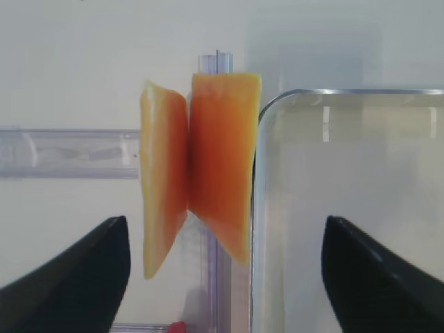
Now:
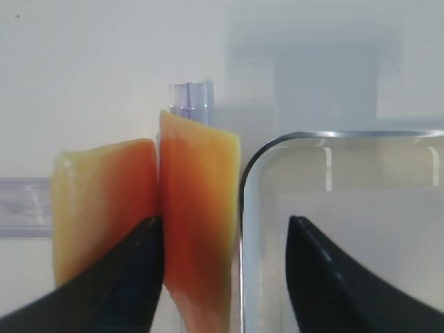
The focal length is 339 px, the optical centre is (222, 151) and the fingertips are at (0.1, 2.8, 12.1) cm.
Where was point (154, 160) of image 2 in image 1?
[186, 113]
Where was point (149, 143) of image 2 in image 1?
[184, 98]
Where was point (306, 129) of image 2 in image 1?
[305, 88]
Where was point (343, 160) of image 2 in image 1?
[337, 116]
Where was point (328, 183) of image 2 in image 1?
[325, 135]
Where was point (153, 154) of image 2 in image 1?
[186, 108]
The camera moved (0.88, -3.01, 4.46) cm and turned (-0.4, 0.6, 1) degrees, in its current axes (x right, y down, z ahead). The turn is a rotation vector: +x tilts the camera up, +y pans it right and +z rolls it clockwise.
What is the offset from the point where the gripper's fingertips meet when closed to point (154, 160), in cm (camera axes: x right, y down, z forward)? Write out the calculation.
Match in image 1: (186, 113)
Lens distortion: small
Corrected for the turn = (186, 113) rotated by (0.4, -0.6, -1) degrees = (182, 111)
Parallax in y = 111 − 160 = -49 px
Pixels from centre = 111 − 151 = -40 px
Depth = (focal length × move down − pixels from centre × move ahead) / parallax = (339 × (-3.01) − (-40) × 4.46) / (-49) = (-1020.39 − (-178.4)) / (-49) = -841.99 / (-49) = 17.2 cm
Right of the camera = (x − centre x) × depth / focal length = (154 − 222) × 17.2 / 339 = -3.5 cm
Down from the camera = (y − centre y) × depth / focal length = (160 − 151) × 17.2 / 339 = 0.5 cm
Offset = (right, down, depth) − fingertips = (-3.5, 0.5, 17.2) − (0.1, 2.8, 12.1) = (-3.6, -2.3, 5.1) cm
If I closed now, would that point be between the fingertips? no
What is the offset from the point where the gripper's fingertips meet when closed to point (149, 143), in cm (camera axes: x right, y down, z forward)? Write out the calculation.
Match in image 1: (184, 98)
Lens distortion: small
Corrected for the turn = (184, 98) rotated by (0.4, -0.6, -1) degrees = (179, 96)
Parallax in y = 96 − 143 = -47 px
Pixels from centre = 96 − 151 = -55 px
Depth = (focal length × move down − pixels from centre × move ahead) / parallax = (339 × (-3.01) − (-55) × 4.46) / (-47) = (-1020.39 − (-245.3)) / (-47) = -775.09 / (-47) = 16.5 cm
Right of the camera = (x − centre x) × depth / focal length = (149 − 222) × 16.5 / 339 = -3.6 cm
Down from the camera = (y − centre y) × depth / focal length = (143 − 151) × 16.5 / 339 = -0.4 cm
Offset = (right, down, depth) − fingertips = (-3.6, -0.4, 16.5) − (0.1, 2.8, 12.1) = (-3.7, -3.2, 4.4) cm
If I closed now, would that point be between the fingertips? no
